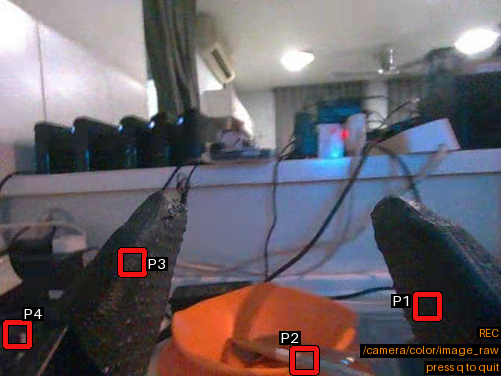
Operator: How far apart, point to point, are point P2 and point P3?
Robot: 23.0 cm
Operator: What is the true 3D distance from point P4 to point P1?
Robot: 39.3 cm
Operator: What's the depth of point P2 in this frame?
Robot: 25.2 cm
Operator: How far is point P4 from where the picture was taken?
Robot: 32.1 cm
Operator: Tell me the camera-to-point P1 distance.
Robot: 7.3 cm
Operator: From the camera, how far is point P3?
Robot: 6.7 cm
